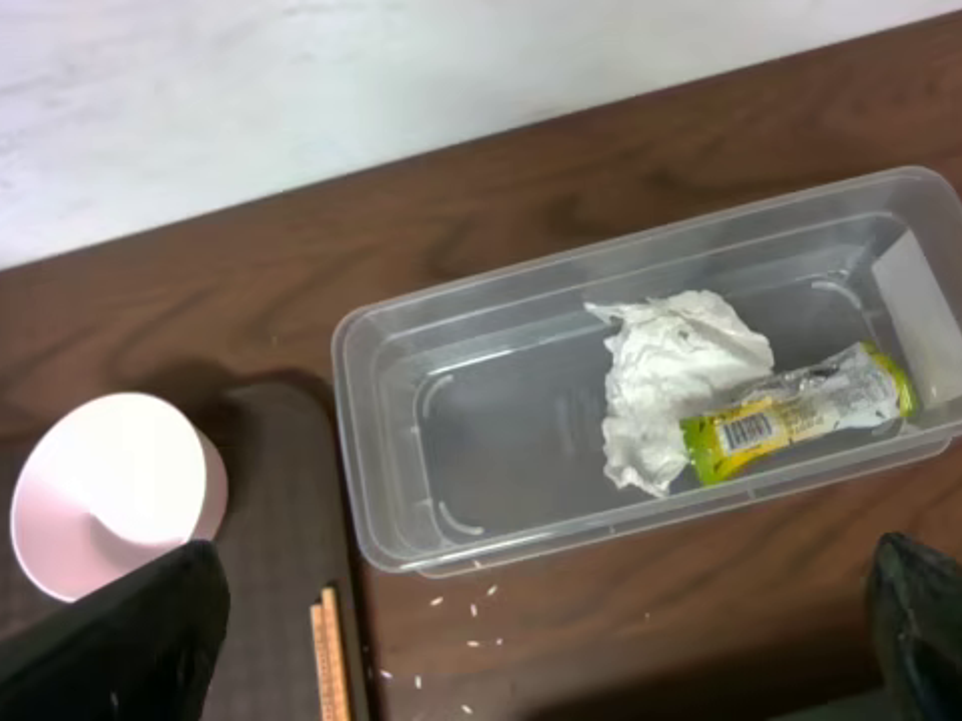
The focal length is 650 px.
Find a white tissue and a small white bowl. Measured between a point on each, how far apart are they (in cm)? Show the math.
White tissue: pixel (688, 353), depth ≈ 37.8 cm
Small white bowl: pixel (123, 479), depth ≈ 41.2 cm
Gap across the image ≈ 36.1 cm
Depth gap = 41.2 - 37.8 = 3.4 cm
Distance = √(gap across the image² + depth gap²) = √(36.1² + 3.4²) = 36.3 cm
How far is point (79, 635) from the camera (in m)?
0.067
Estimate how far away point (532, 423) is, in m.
0.405
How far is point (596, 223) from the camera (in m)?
0.447
